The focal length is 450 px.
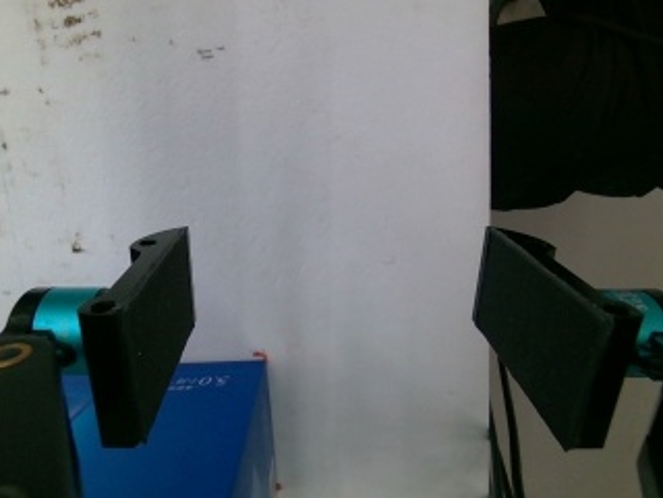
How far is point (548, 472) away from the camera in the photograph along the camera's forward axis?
1.05 meters

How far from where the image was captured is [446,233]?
0.28 meters

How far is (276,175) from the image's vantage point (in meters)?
0.27

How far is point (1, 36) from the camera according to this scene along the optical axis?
0.821ft

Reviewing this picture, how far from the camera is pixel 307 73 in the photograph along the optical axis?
262 millimetres

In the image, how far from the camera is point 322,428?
301 mm

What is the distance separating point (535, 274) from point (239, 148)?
0.694 feet

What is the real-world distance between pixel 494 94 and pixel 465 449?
0.930 ft

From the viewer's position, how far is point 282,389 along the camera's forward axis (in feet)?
0.97

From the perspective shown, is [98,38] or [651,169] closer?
[98,38]

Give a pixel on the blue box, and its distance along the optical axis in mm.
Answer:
(189, 436), 210 mm

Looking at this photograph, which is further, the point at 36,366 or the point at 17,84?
the point at 17,84

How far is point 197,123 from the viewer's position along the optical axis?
26.4cm

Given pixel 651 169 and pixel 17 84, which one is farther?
pixel 651 169

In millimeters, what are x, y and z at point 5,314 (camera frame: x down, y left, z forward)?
(43, 216, 279)

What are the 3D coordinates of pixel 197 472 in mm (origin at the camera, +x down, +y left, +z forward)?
(95, 57, 187)

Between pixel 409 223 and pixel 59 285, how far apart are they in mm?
227

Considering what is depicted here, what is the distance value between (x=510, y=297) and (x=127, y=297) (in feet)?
0.25
